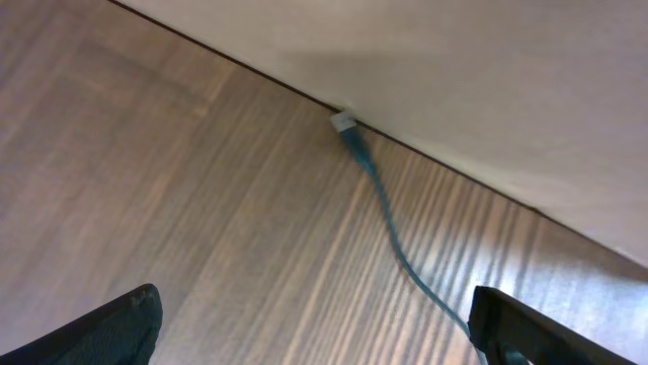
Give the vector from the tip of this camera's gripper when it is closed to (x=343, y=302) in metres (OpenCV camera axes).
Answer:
(0.016, 0.050, 0.134)

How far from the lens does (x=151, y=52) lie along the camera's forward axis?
0.769ft

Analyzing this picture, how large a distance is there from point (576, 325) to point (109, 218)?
35.2 centimetres

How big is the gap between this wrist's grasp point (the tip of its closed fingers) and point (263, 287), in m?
0.138

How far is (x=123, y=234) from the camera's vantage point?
0.214m

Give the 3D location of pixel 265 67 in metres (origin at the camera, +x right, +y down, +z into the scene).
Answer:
(-0.039, -0.081, 0.233)

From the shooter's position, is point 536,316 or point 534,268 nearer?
point 536,316

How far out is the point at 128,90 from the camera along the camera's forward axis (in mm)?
228

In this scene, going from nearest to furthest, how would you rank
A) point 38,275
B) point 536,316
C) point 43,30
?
point 536,316 < point 38,275 < point 43,30

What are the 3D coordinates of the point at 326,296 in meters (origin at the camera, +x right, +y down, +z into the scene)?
(0.004, 0.080, 0.228)

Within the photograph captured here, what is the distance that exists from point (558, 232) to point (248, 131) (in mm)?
258

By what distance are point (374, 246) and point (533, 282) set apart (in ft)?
0.431

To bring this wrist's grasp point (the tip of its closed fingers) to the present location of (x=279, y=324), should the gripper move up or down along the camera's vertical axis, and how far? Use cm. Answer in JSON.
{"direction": "down", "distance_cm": 6.2}

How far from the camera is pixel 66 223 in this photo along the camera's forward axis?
0.689 ft

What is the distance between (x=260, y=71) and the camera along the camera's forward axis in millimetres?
245

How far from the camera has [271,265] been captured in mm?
226

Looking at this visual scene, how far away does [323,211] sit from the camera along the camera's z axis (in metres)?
0.237

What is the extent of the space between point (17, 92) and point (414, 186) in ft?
0.930

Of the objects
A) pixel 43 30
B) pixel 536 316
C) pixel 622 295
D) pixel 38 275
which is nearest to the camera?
pixel 536 316

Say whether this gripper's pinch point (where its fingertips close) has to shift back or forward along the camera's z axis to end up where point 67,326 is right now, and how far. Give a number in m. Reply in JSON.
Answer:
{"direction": "back", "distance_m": 0.028}

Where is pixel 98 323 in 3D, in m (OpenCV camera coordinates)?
(-0.047, 0.030, 0.069)

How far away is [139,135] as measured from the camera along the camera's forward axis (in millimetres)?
225

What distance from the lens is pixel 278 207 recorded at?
0.763ft

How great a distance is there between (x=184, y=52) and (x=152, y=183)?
0.321 ft

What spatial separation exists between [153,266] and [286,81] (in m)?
0.156

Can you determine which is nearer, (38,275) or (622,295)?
(38,275)
